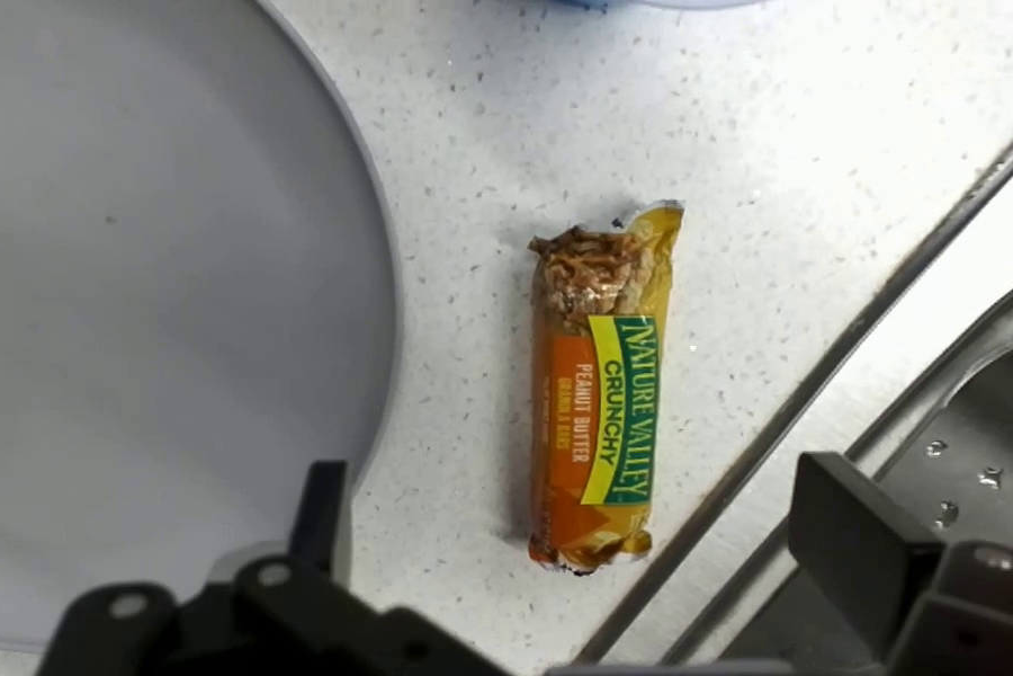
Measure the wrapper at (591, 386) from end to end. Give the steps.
Real size ≈ 11.8 cm
Edges: (574, 572), (606, 232)
Size in pixels = √((606 - 574)² + (572 - 232)²) = 342 px
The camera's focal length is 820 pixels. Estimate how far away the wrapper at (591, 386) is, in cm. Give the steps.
Distance from the camera = focal length × real size / size in pixels = 820 × 11.8 / 342 = 28.3 cm
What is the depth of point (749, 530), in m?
0.310
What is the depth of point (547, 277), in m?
0.266
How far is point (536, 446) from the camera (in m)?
0.291
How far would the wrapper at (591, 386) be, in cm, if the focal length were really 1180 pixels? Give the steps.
Distance from the camera = focal length × real size / size in pixels = 1180 × 11.8 / 342 = 40.7 cm
